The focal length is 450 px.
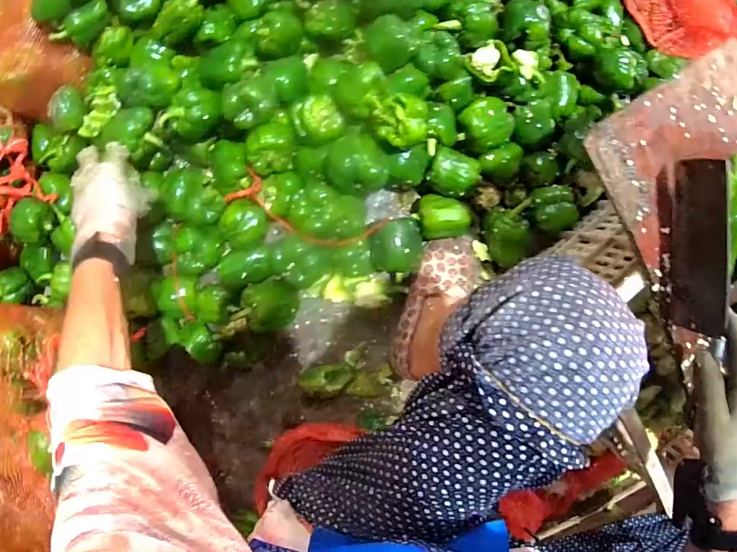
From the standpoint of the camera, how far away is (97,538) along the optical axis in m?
0.170

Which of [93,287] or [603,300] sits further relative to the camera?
[93,287]

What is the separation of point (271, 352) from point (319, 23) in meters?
0.484

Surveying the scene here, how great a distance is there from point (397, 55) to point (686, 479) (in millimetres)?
573

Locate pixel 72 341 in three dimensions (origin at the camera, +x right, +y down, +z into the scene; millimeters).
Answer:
(-248, 53, 310)

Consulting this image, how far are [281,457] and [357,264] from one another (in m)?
0.329

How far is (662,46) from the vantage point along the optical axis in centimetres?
56.9

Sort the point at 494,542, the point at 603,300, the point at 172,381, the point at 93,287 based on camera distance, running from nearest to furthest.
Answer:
the point at 603,300, the point at 494,542, the point at 93,287, the point at 172,381

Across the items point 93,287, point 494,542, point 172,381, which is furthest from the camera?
point 172,381

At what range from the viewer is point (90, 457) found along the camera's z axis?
22.1 centimetres

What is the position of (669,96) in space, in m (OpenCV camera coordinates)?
(0.287, -0.174, 0.328)

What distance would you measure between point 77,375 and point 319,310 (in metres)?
0.398

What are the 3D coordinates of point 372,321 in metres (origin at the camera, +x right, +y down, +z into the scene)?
(0.005, 0.067, 0.650)

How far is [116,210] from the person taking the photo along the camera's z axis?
1.322 ft

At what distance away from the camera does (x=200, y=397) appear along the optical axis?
0.661 metres

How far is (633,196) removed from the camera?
0.336 m

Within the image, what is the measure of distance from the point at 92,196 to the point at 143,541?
37.2cm

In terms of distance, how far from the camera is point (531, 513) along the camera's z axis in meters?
0.608

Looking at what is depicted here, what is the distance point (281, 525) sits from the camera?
13.29 inches

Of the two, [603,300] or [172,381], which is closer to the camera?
[603,300]

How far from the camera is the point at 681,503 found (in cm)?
29.1

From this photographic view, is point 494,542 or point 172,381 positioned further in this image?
point 172,381

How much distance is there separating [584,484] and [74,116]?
1.024 metres
